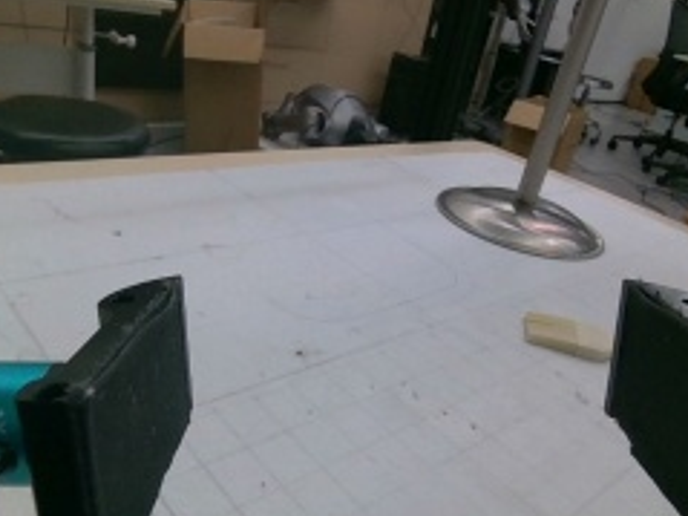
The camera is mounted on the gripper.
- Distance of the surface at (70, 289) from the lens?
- I'd estimate 0.322 meters.
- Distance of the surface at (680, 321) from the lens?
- I'd estimate 0.083 meters.
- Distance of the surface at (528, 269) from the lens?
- I'd estimate 0.461 meters.
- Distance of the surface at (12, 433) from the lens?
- I'd estimate 0.072 meters.
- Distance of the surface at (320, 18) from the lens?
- I'd estimate 3.016 meters.
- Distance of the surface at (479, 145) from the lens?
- I'd estimate 0.807 meters.
